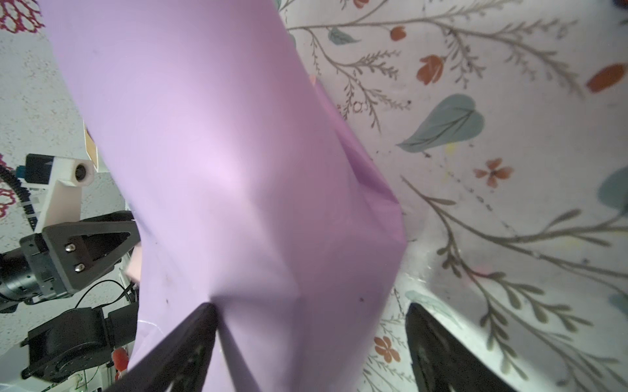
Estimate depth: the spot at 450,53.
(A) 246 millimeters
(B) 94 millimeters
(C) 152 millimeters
(B)
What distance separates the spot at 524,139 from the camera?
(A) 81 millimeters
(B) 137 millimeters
(A)
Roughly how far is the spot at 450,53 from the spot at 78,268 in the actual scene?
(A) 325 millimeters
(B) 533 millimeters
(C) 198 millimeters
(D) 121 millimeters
(A)
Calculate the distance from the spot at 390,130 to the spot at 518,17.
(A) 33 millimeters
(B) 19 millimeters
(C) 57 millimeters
(C)
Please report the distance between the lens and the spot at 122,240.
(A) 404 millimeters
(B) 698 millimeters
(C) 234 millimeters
(C)
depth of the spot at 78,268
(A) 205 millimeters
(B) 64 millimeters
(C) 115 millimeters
(A)
